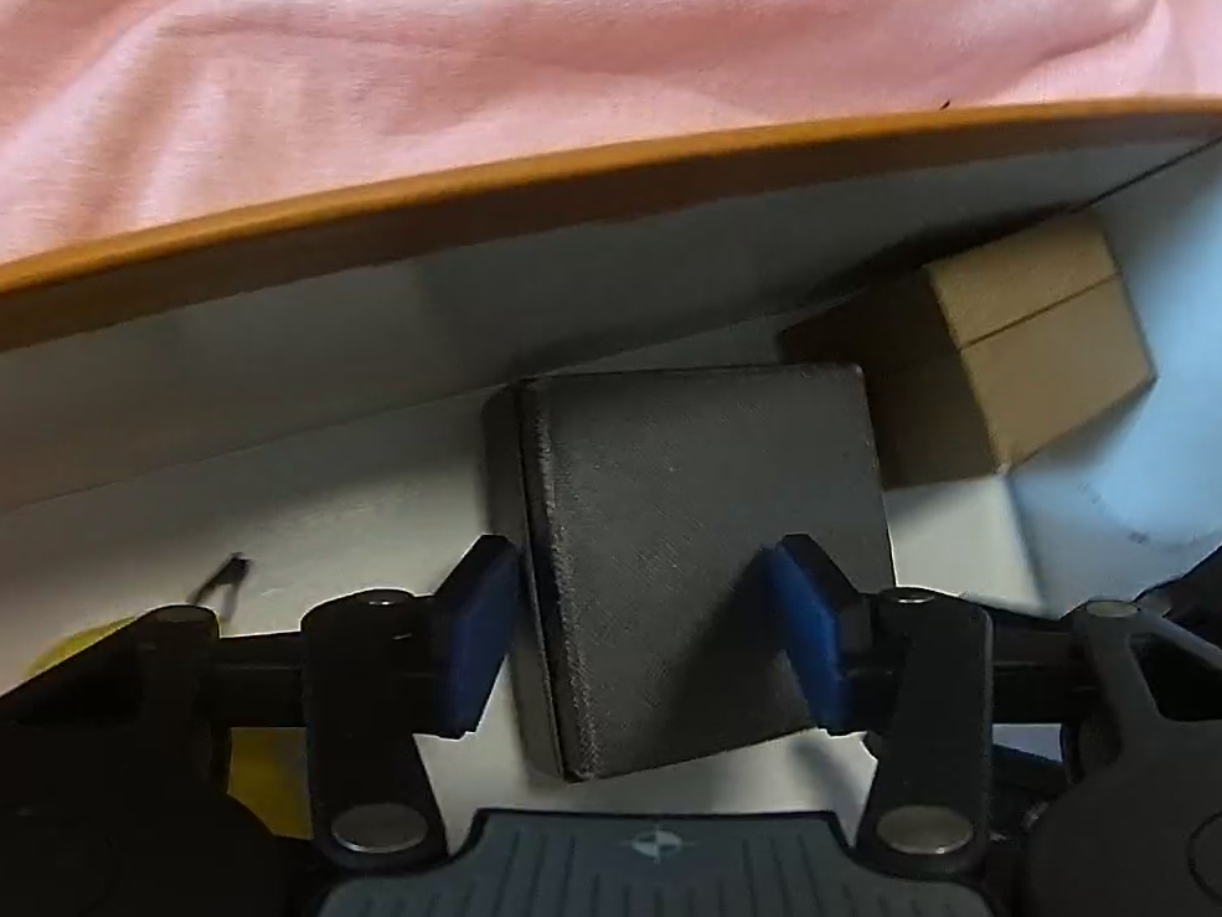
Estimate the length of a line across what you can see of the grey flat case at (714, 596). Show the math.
True size: about 6.6 cm
Edges: (689, 369), (732, 750)
Size in the image = sqrt((732 - 689)^2 + (750 - 369)^2) = 383 px
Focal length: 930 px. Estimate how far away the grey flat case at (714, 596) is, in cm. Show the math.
Depth = focal length * true size / size in the image = 930 * 6.6 / 383 = 16.0 cm
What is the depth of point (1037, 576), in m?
0.236
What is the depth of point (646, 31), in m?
0.206
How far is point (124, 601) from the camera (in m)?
0.141
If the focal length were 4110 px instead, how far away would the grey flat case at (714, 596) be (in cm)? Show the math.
Depth = focal length * true size / size in the image = 4110 * 6.6 / 383 = 70.8 cm
